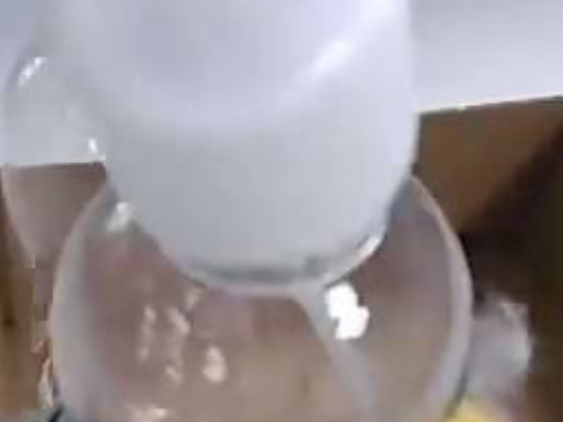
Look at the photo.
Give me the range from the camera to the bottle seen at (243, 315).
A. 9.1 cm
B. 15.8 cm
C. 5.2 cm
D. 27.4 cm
A
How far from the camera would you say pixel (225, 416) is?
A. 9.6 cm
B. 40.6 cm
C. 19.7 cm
A
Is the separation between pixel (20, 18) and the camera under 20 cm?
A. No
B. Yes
A
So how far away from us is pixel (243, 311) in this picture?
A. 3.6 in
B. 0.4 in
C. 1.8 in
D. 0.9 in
A
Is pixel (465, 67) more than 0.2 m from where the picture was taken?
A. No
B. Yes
B
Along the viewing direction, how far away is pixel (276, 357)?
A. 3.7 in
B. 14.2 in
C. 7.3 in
A
